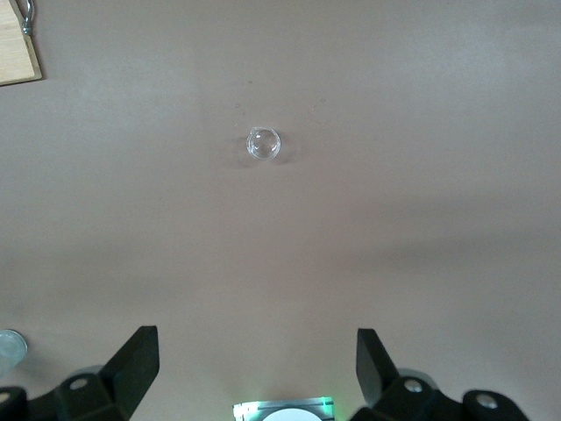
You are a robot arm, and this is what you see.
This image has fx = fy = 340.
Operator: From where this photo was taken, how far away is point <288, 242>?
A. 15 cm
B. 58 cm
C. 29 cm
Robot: B
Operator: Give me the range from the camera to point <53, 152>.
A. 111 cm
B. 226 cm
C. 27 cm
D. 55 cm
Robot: D
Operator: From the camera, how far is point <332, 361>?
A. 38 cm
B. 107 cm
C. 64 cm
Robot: C
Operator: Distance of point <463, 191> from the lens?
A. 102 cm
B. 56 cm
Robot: B
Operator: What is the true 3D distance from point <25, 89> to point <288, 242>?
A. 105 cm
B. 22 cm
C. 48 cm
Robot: C
